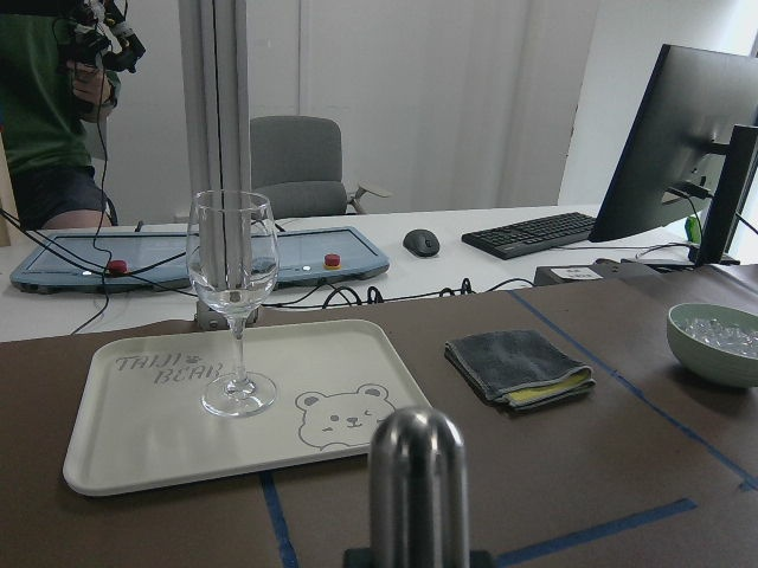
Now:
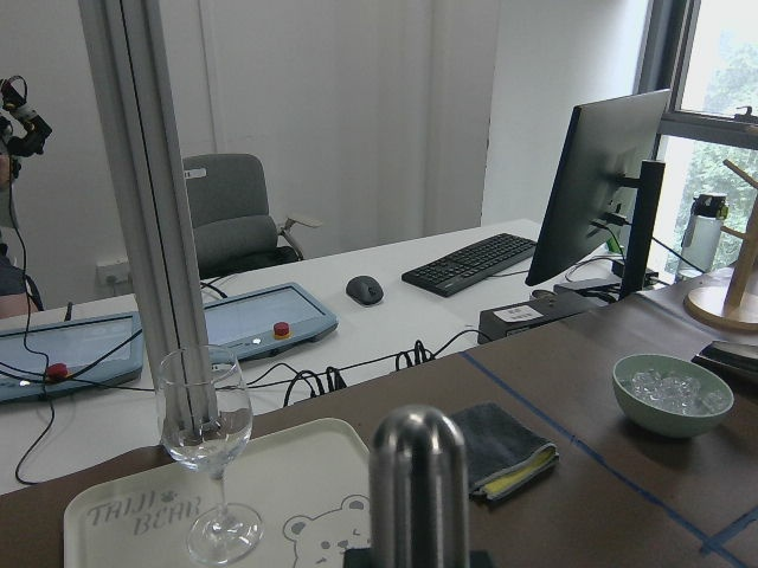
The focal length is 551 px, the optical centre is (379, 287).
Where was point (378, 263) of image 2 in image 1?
[440, 223]
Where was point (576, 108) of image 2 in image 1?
[664, 46]
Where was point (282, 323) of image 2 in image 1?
[333, 255]
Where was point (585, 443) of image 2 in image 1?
[626, 379]
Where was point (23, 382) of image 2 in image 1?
[85, 272]
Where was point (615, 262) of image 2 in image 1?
[692, 248]
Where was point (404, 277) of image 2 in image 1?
[464, 238]
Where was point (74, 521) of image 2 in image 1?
[101, 364]
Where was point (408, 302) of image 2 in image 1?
[464, 259]
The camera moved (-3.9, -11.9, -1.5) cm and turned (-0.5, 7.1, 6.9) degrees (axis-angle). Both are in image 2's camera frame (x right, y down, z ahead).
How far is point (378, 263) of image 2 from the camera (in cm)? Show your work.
Match in image 1: (440, 223)
Lens distortion: small
With the camera's turn undone = (440, 223) rotated by (0.5, -7.1, -6.9) degrees = (363, 216)
Disparity in y = 216 - 263 = -47 px
Pixels from centre = 216 - 287 = -71 px
Depth = (focal length · move down - pixels from centre · move ahead) / disparity = (551 · (-11.9) - (-71) · (-1.5)) / (-47) = (-6556.9 - 106.5) / (-47) = -6663.4 / (-47) = 141.8 cm
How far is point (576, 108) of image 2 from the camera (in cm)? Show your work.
Match in image 1: (664, 46)
Lens distortion: small
With the camera's turn undone = (664, 46) rotated by (0.5, -7.1, -6.9) degrees = (554, 26)
Disparity in y = 26 - 108 = -82 px
Pixels from centre = 26 - 287 = -261 px
Depth = (focal length · move down - pixels from centre · move ahead) / disparity = (551 · (-11.9) - (-261) · (-1.5)) / (-82) = (-6556.9 - 391.5) / (-82) = -6948.4 / (-82) = 84.7 cm
